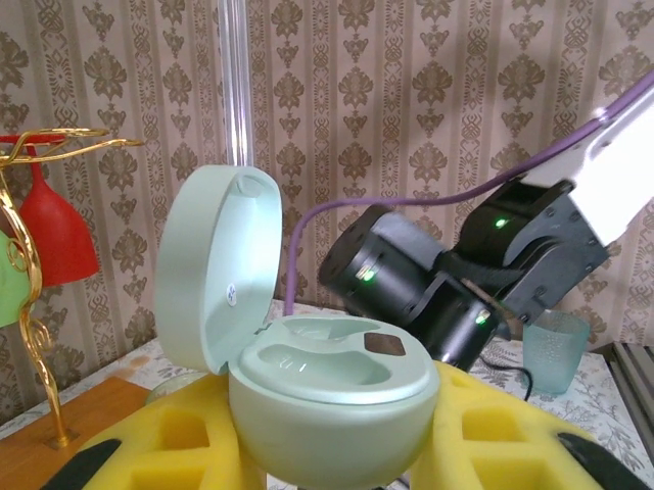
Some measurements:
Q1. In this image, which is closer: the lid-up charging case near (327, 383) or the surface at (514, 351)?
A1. The lid-up charging case near (327, 383) is closer.

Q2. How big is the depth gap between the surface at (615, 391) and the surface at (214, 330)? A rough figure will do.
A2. The gap is 46 cm.

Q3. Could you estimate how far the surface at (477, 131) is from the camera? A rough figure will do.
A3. The surface at (477, 131) sits about 68 cm away.

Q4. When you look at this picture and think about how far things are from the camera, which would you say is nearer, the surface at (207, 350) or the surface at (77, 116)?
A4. The surface at (207, 350).

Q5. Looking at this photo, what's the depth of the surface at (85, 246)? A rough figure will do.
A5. 48 cm from the camera.

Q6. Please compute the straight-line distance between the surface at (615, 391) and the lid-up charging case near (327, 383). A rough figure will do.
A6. I'd say 63 cm.

